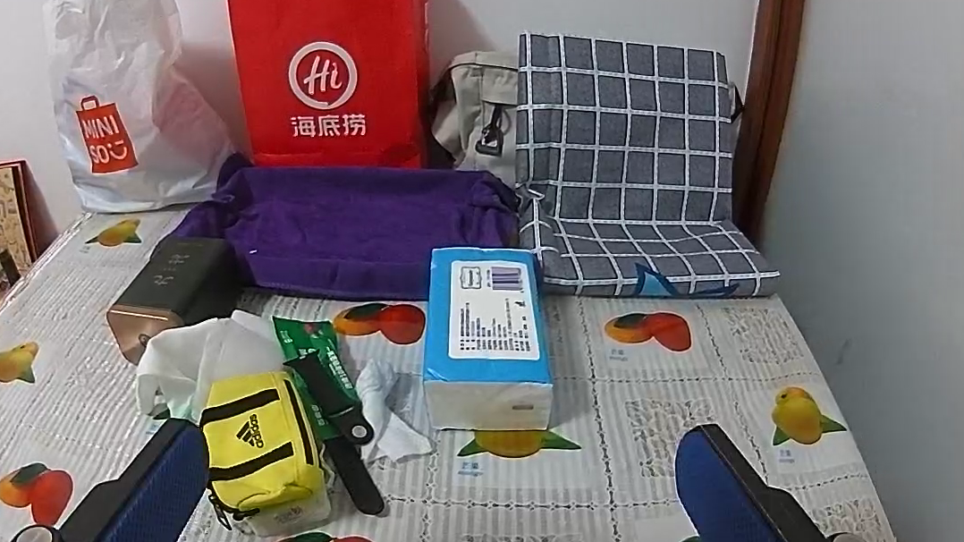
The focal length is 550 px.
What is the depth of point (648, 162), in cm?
59.9
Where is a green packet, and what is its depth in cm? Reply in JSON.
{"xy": [329, 353], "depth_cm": 43.9}
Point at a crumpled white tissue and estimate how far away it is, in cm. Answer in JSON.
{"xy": [382, 414], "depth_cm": 39.5}
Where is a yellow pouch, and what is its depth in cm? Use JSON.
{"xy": [263, 451], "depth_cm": 32.5}
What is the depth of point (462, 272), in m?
0.456
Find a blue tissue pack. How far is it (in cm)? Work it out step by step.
Location: (488, 336)
Opposite edges: (425, 339), (547, 339)
Size in the image = 547 − 425 = 122 px
Actual size ≈ 8.9 cm
Depth = focal length × actual size ÷ size in the image = 550 × 8.9 ÷ 122 = 40.1 cm
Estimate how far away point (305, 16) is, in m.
0.581
